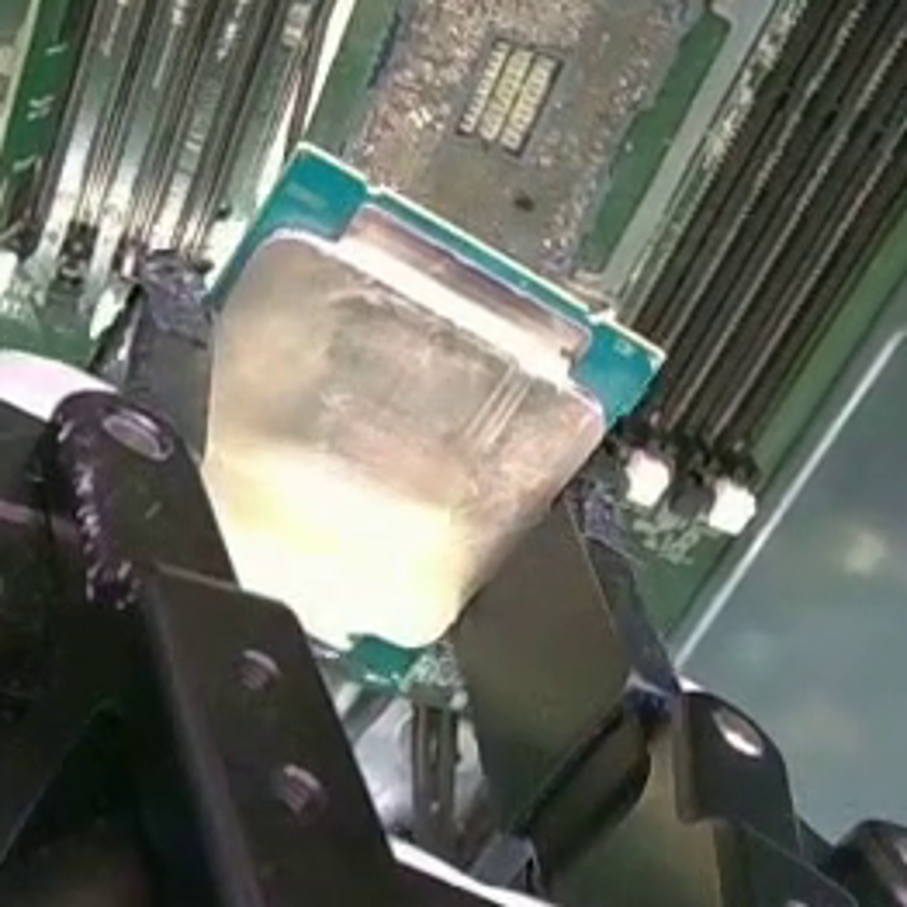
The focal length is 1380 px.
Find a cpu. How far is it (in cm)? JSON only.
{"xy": [392, 413], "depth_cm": 14.3}
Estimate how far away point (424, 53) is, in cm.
24.8
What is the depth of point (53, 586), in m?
0.104
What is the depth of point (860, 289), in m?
0.275
